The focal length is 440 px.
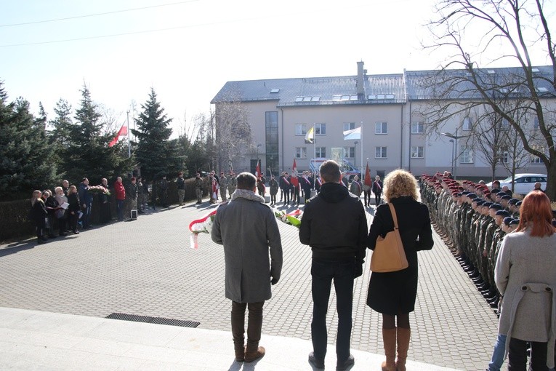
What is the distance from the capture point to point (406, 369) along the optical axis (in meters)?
4.45

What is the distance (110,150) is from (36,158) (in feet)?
16.3

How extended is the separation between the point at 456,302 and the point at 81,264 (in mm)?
8045

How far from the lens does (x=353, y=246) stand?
4.23m

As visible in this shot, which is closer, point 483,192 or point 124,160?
point 483,192

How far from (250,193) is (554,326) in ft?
9.41

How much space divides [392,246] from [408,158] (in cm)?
4701

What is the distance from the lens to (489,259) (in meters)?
6.82

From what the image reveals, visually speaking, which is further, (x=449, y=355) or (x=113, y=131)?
(x=113, y=131)

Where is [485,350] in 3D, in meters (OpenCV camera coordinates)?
(2.44, 1.94, 5.13)

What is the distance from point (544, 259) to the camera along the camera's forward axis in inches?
136

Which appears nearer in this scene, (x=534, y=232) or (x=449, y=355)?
(x=534, y=232)

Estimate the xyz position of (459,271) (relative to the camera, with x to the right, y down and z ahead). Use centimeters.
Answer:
(383, 181, 922)

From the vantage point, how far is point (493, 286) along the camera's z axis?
23.5 feet

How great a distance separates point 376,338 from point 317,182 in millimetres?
19376

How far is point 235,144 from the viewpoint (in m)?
49.0

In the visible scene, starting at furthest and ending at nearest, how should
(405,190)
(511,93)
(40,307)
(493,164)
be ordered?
(493,164)
(511,93)
(40,307)
(405,190)

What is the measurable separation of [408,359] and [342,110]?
153ft

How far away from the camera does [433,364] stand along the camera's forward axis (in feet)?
15.5

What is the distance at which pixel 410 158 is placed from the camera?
160ft

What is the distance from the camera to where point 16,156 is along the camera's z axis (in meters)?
15.1

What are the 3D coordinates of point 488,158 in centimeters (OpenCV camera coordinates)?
(1370, -178, 2856)

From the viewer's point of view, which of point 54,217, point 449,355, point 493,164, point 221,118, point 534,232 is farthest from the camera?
point 221,118
